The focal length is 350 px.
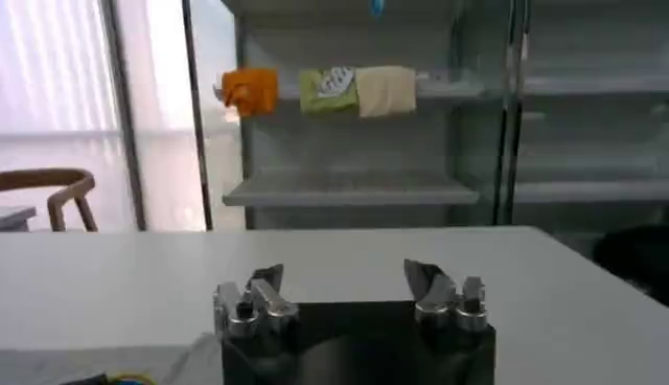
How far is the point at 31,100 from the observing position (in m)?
1.821

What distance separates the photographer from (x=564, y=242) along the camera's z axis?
163.7cm

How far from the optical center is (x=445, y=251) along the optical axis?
0.570 meters

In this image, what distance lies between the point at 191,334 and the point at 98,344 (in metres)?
0.092

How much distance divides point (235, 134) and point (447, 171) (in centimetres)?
92.6

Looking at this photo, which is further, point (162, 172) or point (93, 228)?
point (162, 172)

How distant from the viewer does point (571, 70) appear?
1453 mm

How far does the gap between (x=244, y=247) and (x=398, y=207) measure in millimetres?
1042

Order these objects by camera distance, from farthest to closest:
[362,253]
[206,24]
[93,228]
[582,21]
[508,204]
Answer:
[93,228] > [582,21] > [206,24] > [508,204] > [362,253]

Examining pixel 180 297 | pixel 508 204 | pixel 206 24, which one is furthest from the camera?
pixel 206 24

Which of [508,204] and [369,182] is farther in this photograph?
[369,182]

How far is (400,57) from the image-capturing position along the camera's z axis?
4.847 ft

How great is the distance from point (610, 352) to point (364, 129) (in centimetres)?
129.1

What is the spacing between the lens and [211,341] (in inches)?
13.89

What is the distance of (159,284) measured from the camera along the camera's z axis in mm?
478

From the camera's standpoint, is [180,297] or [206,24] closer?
[180,297]

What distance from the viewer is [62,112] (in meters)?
1.830

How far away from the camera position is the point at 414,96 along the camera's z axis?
112.7 cm

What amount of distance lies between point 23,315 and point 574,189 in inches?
58.25

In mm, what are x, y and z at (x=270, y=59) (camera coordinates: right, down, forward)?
(-298, -609, 1502)

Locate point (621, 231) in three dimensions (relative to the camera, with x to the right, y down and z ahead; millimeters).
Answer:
(1162, 133, 1406)

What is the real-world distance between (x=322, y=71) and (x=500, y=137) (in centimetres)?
60.0

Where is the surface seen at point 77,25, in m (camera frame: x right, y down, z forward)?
(-1.308, -0.869, 1.718)
